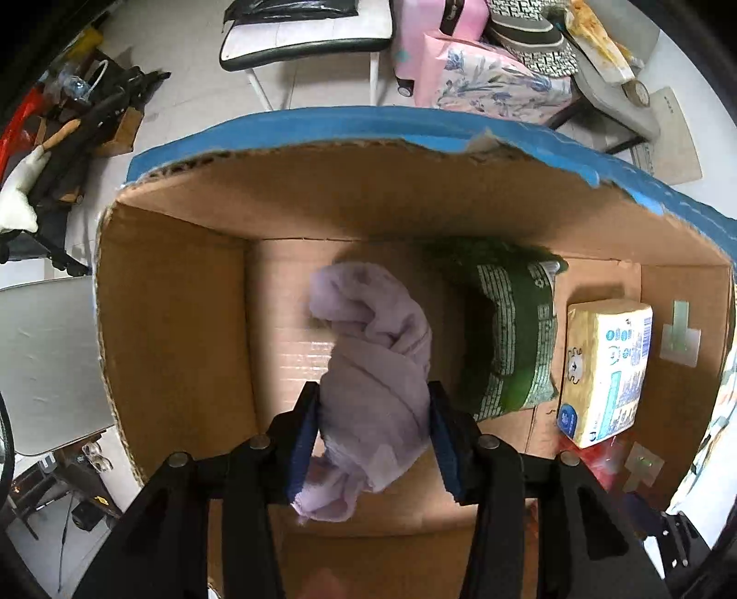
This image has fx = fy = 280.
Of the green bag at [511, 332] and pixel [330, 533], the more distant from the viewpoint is pixel [330, 533].
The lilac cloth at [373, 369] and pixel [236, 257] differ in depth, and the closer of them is the lilac cloth at [373, 369].
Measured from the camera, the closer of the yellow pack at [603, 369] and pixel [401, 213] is pixel [401, 213].
